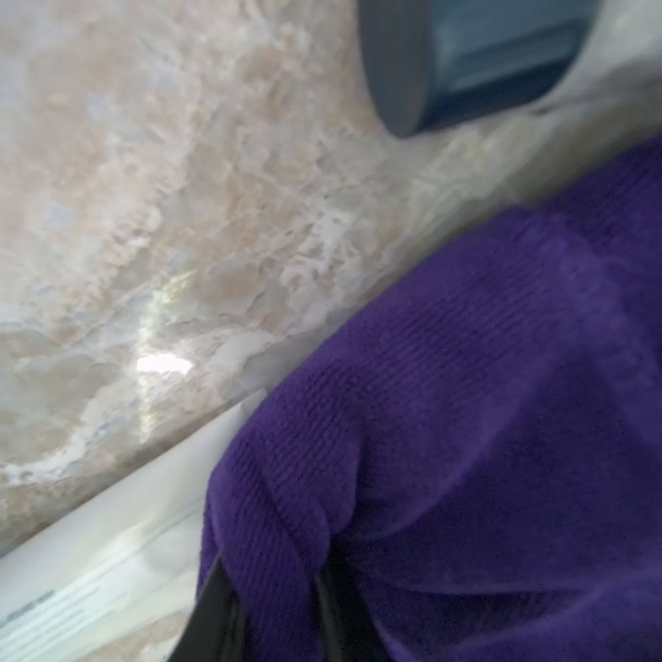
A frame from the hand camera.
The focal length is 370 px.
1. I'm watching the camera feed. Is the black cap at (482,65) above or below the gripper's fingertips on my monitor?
Above
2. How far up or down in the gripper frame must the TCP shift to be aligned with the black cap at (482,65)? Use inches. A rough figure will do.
Up: 4in
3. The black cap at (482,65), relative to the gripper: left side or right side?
Right
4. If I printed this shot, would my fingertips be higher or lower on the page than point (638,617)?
Higher
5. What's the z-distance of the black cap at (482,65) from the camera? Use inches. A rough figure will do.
2in
